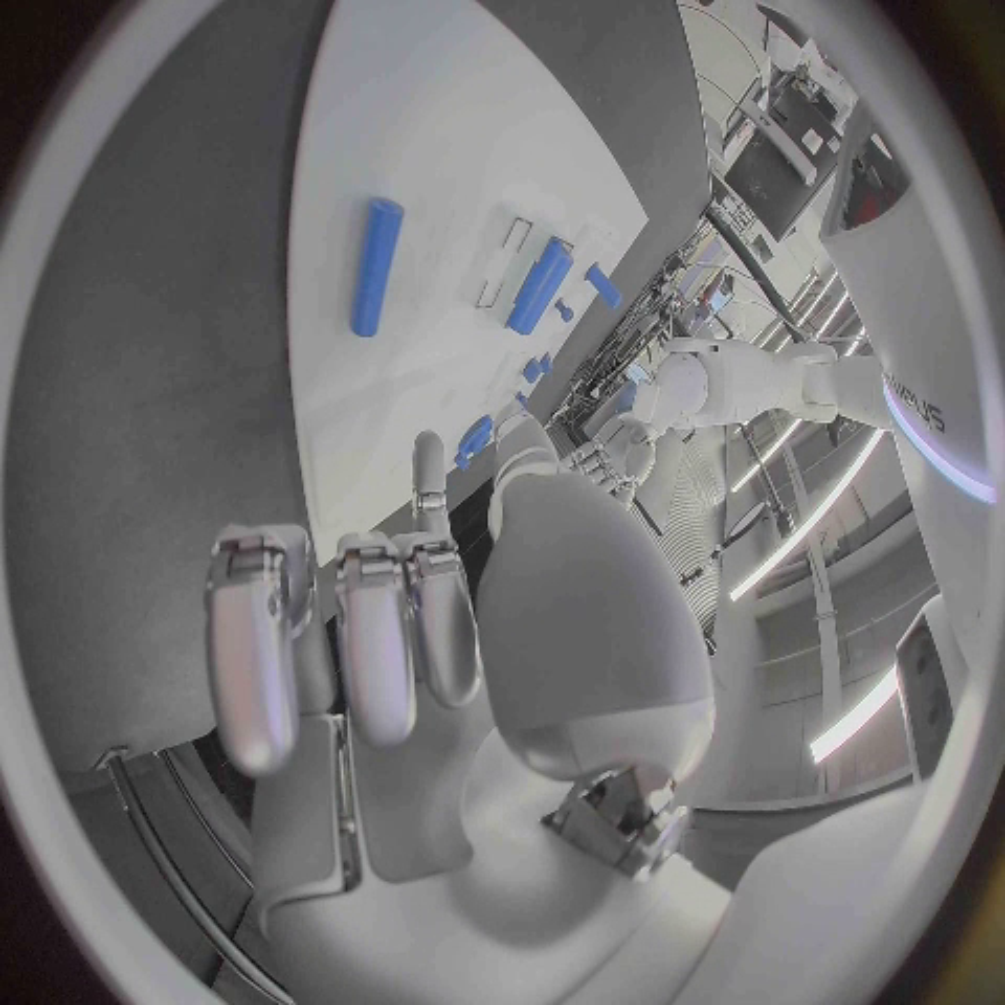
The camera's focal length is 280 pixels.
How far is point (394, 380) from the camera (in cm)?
18.7
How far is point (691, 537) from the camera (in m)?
2.115
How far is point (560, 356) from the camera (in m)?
0.472
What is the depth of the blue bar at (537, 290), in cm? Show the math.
True span ≈ 6.3 cm
Edge pixels: (514, 330), (563, 247)
Span in pixels = √((563 - 514)² + (330 - 247)²) = 96 px
Distance from the camera = focal length × true span / span in pixels = 280 × 6.3 / 96 = 18.4 cm
